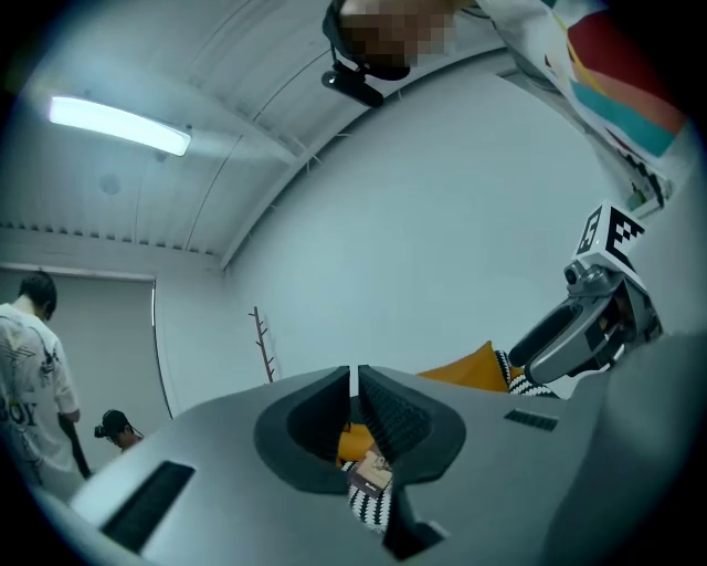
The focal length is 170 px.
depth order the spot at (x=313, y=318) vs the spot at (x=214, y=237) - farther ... the spot at (x=214, y=237)
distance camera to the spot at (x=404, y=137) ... 110 cm
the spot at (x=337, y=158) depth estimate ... 143 cm
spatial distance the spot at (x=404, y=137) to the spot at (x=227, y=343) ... 302 cm
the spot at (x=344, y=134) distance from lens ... 136 cm
